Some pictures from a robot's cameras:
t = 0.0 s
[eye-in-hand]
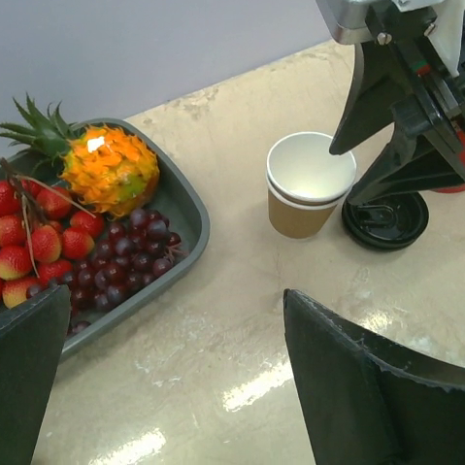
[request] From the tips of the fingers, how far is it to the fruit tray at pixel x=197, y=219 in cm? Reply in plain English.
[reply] Around 27.9 cm to the fruit tray at pixel x=197, y=219.
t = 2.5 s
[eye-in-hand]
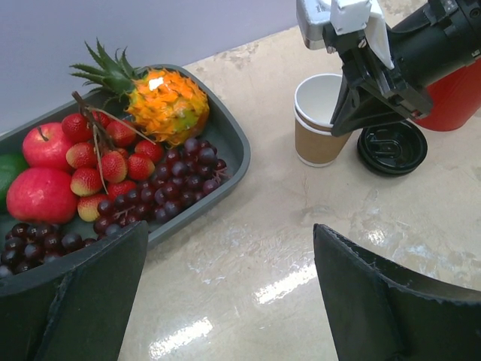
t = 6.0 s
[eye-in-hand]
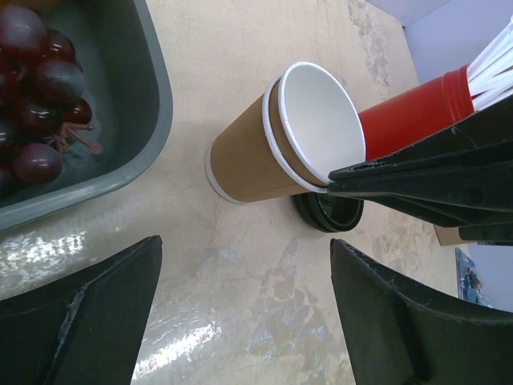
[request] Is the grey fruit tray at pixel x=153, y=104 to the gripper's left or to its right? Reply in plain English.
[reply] Easy: left.
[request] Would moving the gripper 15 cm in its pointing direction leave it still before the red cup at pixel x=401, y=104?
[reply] yep
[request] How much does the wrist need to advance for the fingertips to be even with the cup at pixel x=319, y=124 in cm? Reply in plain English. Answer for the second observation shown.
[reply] The cup at pixel x=319, y=124 is 19.2 cm ahead.
